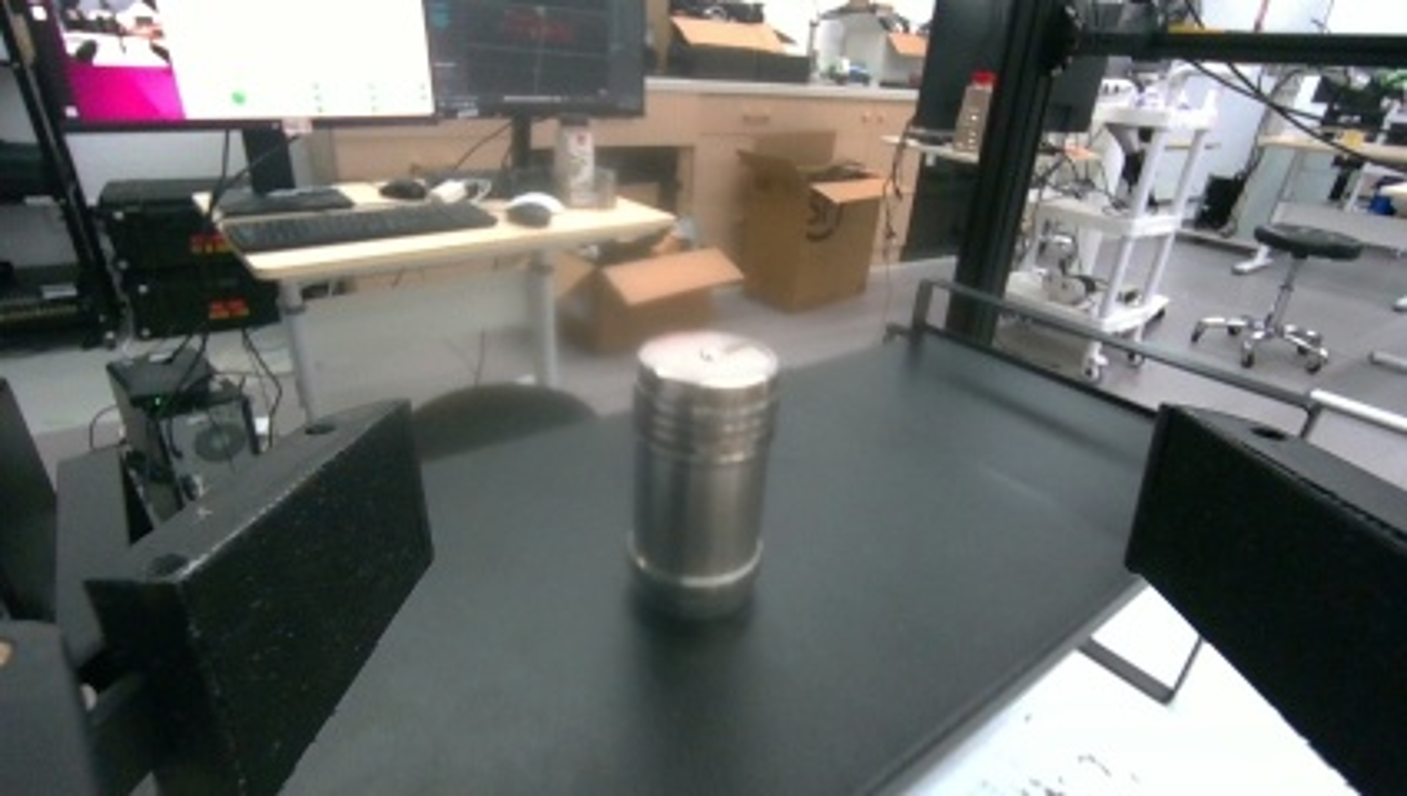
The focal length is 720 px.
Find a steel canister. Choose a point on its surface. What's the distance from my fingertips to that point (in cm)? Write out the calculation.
Where the fingertips would meet: pixel (766, 447), depth ≈ 11.4 cm
Steel canister: pixel (701, 469), depth ≈ 19.6 cm
Forward = object depth − fingertip depth = 19.6 − 11.4 = 8.2 cm
Right of the fingertips ≈ -1.0 cm
Down from the fingertips ≈ 1.1 cm
Straight-line distance = √(forward² + right² + down²) = √(8.2² + (-1.0)² + 1.1²) = 8.3 cm
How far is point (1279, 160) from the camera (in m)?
4.29
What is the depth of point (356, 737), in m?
0.17
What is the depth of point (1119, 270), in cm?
234.5
